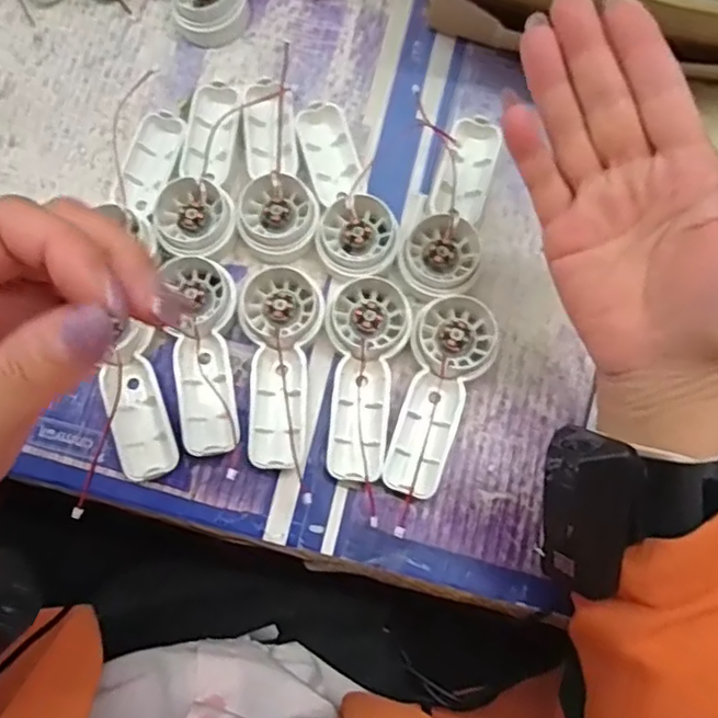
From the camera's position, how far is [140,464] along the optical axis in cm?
36.6

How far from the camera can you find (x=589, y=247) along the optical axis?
29.9cm

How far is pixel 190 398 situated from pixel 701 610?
10.45 inches

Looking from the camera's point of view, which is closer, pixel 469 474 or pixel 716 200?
pixel 716 200

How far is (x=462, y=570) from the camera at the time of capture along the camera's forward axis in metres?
0.362

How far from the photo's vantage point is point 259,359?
37.5 centimetres

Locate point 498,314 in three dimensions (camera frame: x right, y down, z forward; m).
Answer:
(0.078, -0.025, 0.397)

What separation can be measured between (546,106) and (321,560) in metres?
0.247

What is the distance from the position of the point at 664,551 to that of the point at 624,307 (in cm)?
10.0

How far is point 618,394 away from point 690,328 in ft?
0.136

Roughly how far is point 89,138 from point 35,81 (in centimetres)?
5.6

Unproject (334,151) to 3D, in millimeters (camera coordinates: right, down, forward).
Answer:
(-16, -125, 418)

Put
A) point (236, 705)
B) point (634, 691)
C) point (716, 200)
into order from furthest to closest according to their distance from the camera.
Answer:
point (236, 705), point (634, 691), point (716, 200)

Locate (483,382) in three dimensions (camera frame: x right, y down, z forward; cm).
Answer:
(6.9, 1.4, 38.8)

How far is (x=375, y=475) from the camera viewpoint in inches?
14.24

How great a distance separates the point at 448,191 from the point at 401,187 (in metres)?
0.032

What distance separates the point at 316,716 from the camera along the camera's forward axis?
1.128ft

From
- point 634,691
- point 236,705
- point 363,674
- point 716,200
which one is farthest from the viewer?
point 363,674

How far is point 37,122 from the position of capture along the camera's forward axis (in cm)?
42.6

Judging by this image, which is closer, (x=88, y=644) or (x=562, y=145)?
(x=562, y=145)

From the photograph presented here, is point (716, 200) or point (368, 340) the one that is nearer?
point (716, 200)

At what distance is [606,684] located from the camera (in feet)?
1.050

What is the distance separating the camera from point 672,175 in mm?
279
